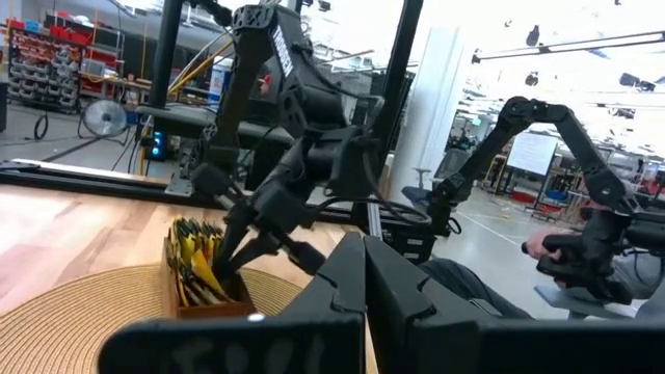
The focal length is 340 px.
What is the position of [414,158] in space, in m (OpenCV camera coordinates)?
(0.871, -0.347, 3.728)

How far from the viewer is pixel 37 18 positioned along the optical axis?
3.585 metres

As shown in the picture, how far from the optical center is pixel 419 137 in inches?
144.52

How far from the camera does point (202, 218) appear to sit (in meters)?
0.625

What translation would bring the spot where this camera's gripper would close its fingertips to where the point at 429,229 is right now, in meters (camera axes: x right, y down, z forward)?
(0.233, 0.082, 0.759)

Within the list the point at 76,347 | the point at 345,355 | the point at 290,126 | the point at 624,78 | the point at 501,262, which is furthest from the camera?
the point at 624,78

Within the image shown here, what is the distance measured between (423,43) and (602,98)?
246.7 cm

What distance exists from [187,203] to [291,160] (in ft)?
1.283

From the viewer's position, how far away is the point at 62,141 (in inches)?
126.35

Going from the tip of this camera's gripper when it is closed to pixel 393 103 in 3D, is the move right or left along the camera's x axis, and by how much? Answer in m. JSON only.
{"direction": "right", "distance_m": 0.122}

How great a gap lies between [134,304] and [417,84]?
3640 millimetres

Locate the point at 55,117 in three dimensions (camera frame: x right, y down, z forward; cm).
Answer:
(-314.7, -80.8, 374.2)

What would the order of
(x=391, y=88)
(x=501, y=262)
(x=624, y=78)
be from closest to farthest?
(x=391, y=88)
(x=501, y=262)
(x=624, y=78)

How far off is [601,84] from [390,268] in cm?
529.2

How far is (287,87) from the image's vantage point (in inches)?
14.92

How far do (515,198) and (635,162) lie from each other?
1.394 m

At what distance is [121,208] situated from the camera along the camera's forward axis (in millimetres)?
568

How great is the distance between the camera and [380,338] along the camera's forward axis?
0.079m

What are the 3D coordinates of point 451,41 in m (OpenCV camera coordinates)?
(1.189, -1.523, 3.424)

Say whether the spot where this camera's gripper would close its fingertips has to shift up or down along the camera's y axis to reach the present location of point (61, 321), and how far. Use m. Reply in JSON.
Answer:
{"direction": "down", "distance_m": 0.100}

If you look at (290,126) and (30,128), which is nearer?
(290,126)

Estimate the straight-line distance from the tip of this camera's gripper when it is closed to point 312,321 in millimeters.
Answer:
74

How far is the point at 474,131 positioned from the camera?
14.822ft

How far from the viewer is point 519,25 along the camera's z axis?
4210 mm

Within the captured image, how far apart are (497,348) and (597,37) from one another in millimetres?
5279

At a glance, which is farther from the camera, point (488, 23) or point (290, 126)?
point (488, 23)
